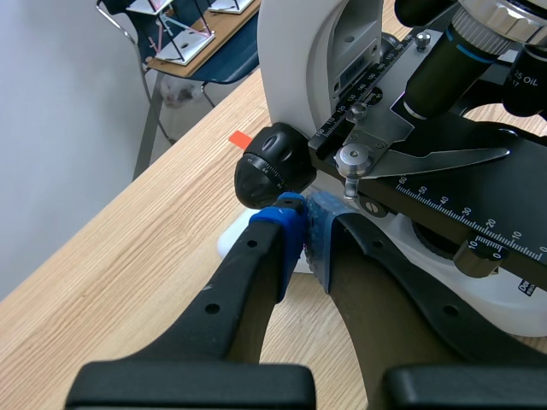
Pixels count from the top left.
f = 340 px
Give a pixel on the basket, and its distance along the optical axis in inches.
can't see any basket
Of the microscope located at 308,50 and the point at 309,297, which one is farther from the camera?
point at 309,297
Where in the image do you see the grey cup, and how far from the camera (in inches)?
not found
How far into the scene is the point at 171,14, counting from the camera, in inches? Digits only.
47
